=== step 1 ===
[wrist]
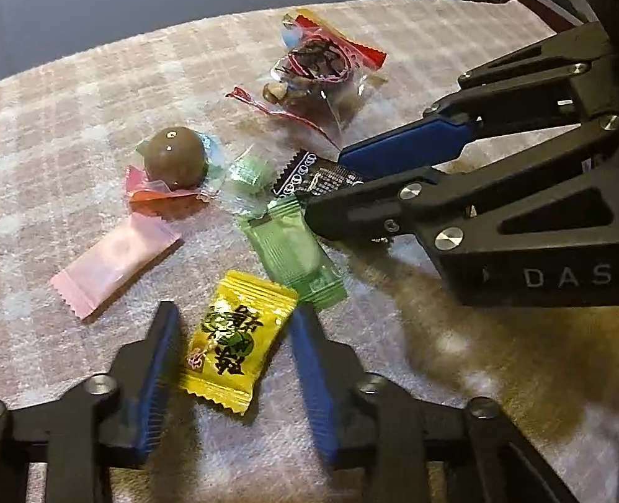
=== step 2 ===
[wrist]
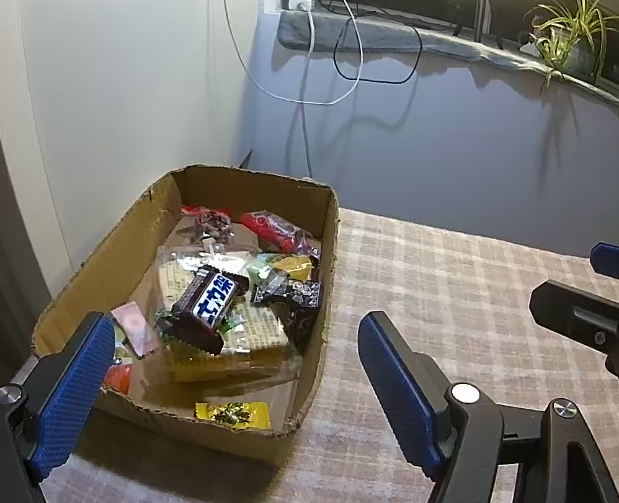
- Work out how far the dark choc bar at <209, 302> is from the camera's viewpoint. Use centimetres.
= 21.8
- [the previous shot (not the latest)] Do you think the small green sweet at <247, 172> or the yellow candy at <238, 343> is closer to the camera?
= yellow candy
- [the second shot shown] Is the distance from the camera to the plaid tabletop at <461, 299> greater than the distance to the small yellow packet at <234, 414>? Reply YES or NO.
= YES.
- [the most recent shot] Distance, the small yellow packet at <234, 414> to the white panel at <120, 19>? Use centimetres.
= 32.3
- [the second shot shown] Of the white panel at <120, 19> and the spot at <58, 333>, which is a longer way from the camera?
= white panel at <120, 19>
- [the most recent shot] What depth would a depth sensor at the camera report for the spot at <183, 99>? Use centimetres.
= 42.1
